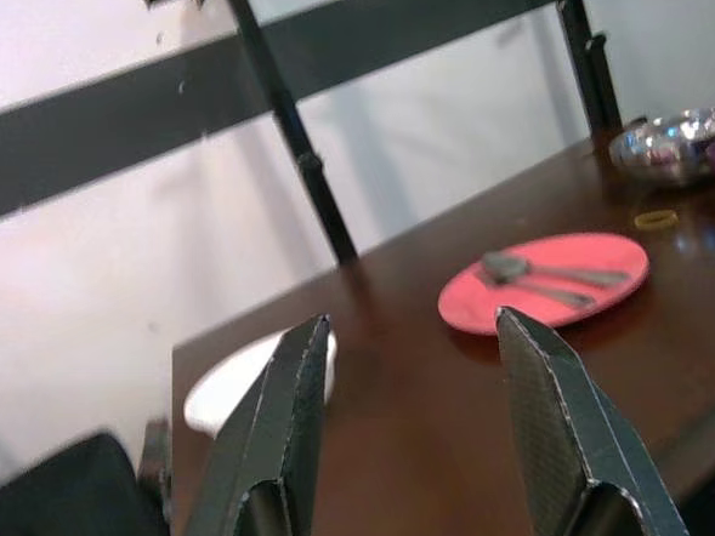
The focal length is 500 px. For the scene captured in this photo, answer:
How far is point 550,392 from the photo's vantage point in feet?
0.260

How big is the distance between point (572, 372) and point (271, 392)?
50 mm

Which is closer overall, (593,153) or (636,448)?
(636,448)

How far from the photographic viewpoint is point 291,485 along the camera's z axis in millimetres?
71

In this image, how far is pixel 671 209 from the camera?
21.88 inches

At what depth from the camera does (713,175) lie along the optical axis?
560 millimetres

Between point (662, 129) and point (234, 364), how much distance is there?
63.2 centimetres

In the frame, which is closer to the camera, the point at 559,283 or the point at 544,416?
the point at 544,416

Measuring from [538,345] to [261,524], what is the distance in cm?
5.5

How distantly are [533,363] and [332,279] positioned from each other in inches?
28.47

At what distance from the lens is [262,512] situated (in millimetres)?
65

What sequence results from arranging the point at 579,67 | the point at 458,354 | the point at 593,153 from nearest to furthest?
1. the point at 458,354
2. the point at 593,153
3. the point at 579,67

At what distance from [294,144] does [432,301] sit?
577 millimetres

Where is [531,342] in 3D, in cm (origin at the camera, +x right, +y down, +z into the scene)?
(3.2, 1.4, 9.0)

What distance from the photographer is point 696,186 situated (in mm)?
580

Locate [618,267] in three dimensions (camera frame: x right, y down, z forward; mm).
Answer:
(248, 0, 459)

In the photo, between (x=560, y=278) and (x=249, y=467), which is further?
(x=560, y=278)

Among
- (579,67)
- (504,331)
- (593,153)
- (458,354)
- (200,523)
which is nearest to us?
(200,523)

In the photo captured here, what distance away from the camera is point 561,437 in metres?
0.073

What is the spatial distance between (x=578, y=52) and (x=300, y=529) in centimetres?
143.2

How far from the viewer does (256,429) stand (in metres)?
0.073

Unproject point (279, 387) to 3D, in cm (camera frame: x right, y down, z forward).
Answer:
(-1.3, 2.0, 8.2)

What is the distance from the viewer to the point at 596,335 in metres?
0.395
